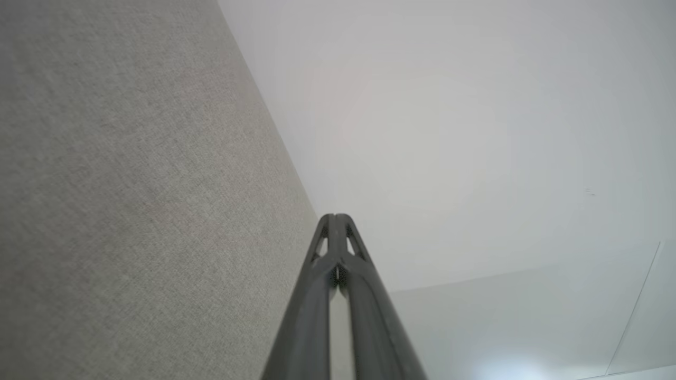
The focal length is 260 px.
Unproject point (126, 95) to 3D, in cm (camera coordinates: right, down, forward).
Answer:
(-14.3, -5.7, 17.3)

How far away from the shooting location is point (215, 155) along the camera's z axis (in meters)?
0.24

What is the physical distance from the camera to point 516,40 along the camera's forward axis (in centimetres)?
44.2

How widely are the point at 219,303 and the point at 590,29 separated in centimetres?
65.8

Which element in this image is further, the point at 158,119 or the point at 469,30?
the point at 469,30

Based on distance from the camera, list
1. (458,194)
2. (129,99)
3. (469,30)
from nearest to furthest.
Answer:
(129,99), (469,30), (458,194)

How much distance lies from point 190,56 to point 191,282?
0.21 metres

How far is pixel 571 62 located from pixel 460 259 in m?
0.54

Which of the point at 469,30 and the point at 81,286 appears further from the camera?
the point at 469,30

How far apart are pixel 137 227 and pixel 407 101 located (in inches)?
19.70

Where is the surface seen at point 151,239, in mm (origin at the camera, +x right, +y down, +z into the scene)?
(-118, 39, 163)

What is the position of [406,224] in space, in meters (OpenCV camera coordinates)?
(0.190, 0.123, 0.706)

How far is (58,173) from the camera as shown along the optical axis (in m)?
0.13

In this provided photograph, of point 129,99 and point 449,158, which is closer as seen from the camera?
point 129,99

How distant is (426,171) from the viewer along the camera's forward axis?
61.4 centimetres

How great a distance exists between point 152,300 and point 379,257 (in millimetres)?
696

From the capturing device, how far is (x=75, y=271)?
0.406 feet

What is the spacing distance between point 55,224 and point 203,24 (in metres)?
0.27

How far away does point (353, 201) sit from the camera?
0.69m

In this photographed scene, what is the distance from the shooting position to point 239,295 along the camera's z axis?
8.65 inches

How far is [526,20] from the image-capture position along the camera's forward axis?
0.42 m

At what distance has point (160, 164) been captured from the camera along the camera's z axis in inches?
7.22

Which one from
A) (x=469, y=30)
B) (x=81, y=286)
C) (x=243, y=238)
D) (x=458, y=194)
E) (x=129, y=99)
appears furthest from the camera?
(x=458, y=194)
